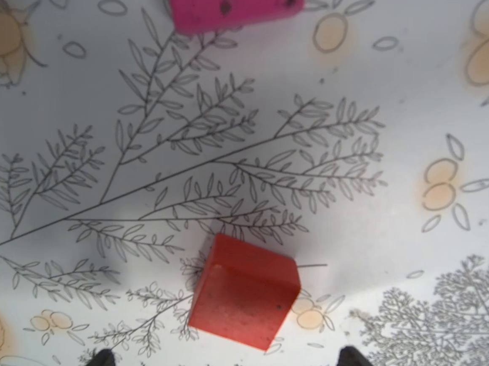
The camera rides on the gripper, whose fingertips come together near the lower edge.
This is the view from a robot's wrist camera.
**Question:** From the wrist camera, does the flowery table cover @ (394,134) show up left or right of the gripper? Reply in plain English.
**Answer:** With respect to the fingers, the flowery table cover @ (394,134) is located on the right.

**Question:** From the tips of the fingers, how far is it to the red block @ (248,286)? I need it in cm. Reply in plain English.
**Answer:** Measured at the fingertips, my distance to the red block @ (248,286) is 2.7 cm.

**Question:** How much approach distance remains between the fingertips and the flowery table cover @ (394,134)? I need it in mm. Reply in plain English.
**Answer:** Projected onto the approach axis, the distance from the fingertips to the flowery table cover @ (394,134) comes to 19 mm.

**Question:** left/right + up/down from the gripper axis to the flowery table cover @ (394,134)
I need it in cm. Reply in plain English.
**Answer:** In the gripper's frame, pointing the fingers straight at the flowery table cover @ (394,134) calls for a shift of 4.9 cm to the right and 6.7 cm up.

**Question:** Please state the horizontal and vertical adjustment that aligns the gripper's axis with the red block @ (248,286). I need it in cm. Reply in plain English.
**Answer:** To center the red block @ (248,286) on the tool axis, the gripper moves 0.8 cm to the right and 2.5 cm up.

